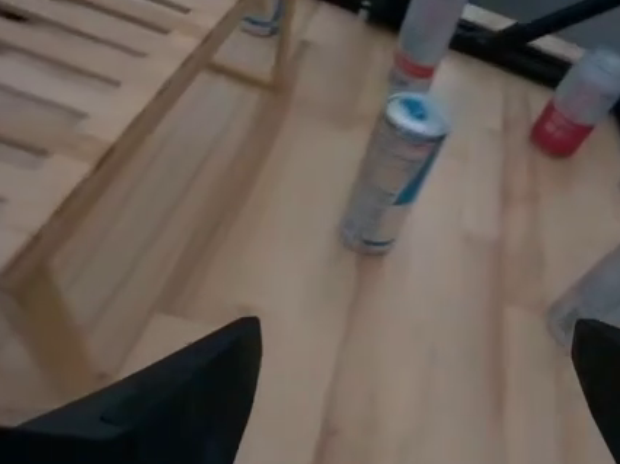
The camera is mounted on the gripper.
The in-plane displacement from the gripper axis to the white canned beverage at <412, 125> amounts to 0.01 m right and 0.03 m up.
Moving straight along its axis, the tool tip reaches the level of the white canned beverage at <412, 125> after 0.24 m.
